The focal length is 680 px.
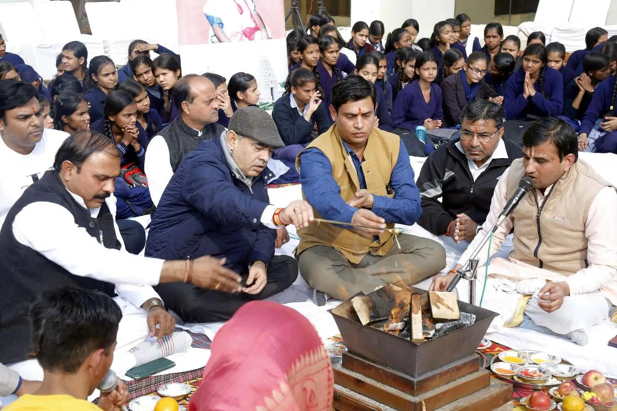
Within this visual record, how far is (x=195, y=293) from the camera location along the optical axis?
11.5 feet

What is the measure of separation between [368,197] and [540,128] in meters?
0.93

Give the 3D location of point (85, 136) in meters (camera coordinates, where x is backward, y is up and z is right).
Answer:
(-2.74, 0.28, -0.90)

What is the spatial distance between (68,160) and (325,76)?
5.87 meters

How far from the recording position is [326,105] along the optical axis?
7.80 m

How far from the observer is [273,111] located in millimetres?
6418

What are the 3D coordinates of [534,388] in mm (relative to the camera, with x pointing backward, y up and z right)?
(-2789, -753, 927)

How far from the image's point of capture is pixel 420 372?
2.44 m

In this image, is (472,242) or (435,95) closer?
(472,242)

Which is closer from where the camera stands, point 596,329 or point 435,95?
point 596,329

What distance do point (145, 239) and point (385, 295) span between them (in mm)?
2213

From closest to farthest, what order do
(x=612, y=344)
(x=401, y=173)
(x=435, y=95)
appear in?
(x=612, y=344) → (x=401, y=173) → (x=435, y=95)

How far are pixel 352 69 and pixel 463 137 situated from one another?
572 cm

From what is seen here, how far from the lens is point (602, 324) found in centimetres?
339

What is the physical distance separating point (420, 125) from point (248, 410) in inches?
247

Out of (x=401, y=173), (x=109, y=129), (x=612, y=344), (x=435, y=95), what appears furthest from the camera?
(x=435, y=95)

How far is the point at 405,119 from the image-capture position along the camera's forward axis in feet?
24.6

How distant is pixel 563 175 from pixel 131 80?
4.17 metres

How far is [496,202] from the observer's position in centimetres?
369

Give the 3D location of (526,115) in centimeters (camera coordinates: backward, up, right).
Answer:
(-734, 97, 236)

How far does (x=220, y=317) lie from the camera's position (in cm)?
356

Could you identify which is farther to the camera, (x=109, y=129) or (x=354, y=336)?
(x=109, y=129)

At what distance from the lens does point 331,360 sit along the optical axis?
110 inches
